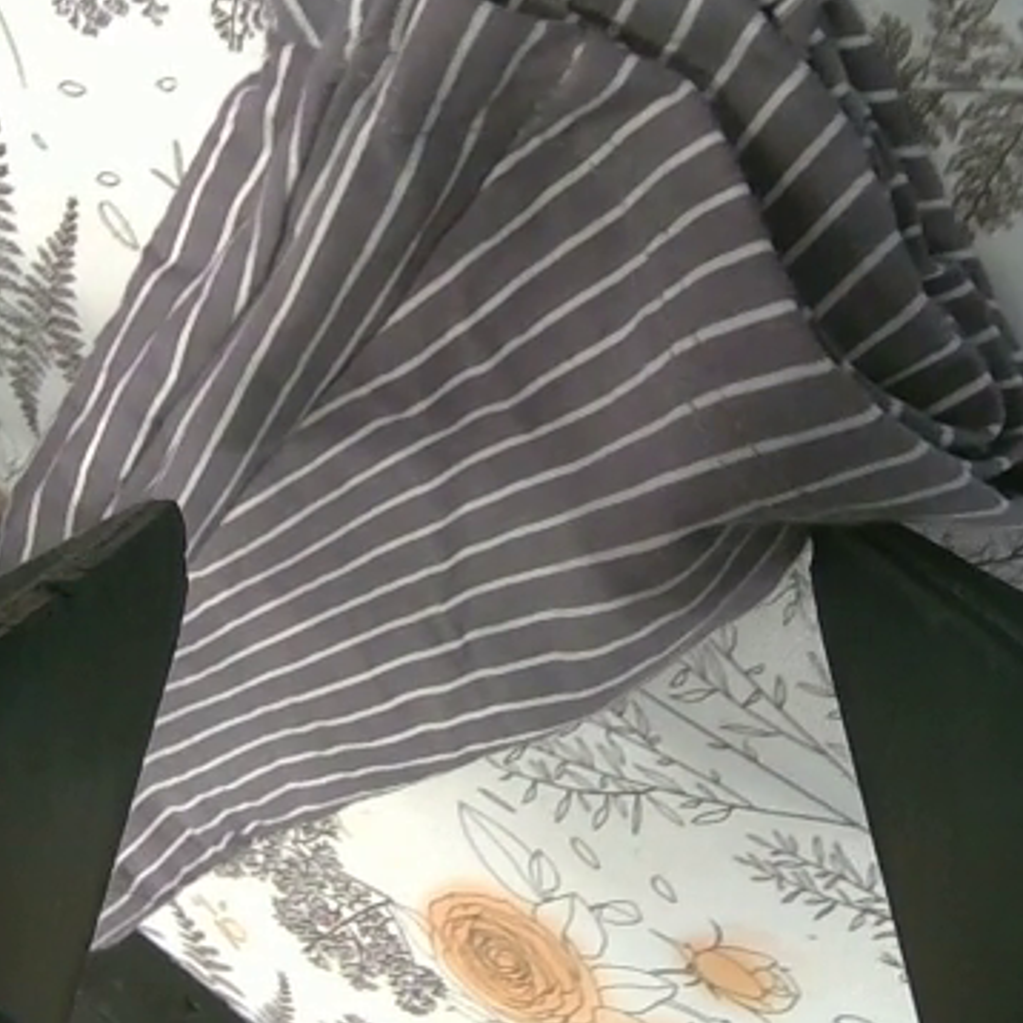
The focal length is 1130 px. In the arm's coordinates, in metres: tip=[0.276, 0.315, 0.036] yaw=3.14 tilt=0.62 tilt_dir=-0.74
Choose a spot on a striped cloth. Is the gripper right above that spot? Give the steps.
Striped cloth: at (561, 287)
Where the gripper would land: (532, 488)
Error right in the picture ≈ 0.003 m
Error up in the picture ≈ 0.031 m
Picture right, in the arm's axes = (cos(yaw), sin(yaw)) = (cos(3.14), sin(3.14)) = (-1.000, 0.002)
Picture up, in the arm's axes = (-sin(yaw), cos(yaw)) = (-0.002, -1.000)
Move = error right × picture right + error up × picture up = 0.003 × (-1.000, 0.002) + 0.031 × (-0.002, -1.000) = (-0.003, -0.031) m
New position = tip + move = (0.276, 0.315) + (-0.003, -0.031) = (0.273, 0.284) m
Distance to move = √((-0.003)² + (-0.031)²) = 0.031 m
Lined up (within 0.02 m)? 0.031 ≥ 0.02, so no
